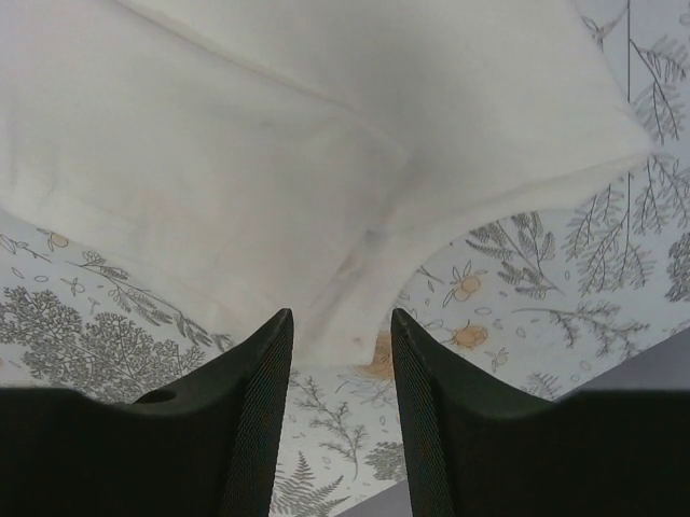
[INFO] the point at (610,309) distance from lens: 25 cm
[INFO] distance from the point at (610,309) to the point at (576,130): 12 cm
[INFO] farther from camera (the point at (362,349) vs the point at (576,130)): the point at (362,349)
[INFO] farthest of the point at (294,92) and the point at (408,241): the point at (408,241)
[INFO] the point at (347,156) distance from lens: 20 cm
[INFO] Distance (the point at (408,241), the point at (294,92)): 9 cm
